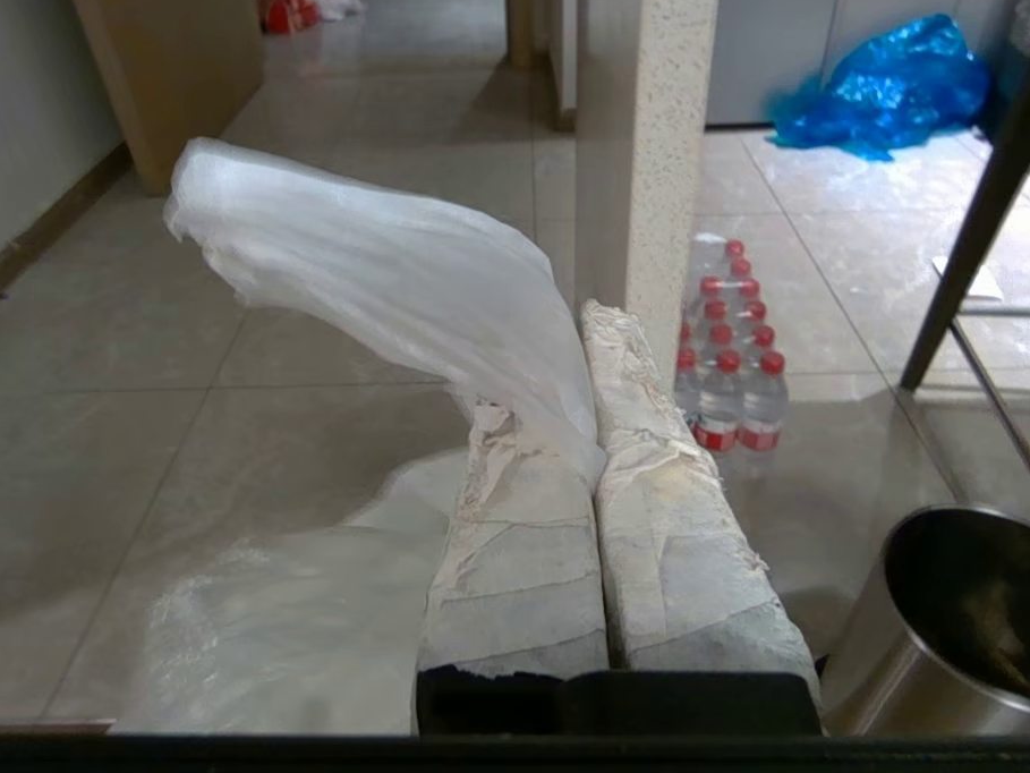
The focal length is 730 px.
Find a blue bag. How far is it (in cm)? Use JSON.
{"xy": [874, 86], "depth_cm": 204.6}
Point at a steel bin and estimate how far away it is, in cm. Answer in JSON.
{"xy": [1004, 627], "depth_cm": 71.5}
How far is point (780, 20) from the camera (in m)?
2.013
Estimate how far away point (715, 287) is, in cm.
116.3
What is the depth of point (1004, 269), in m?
1.563
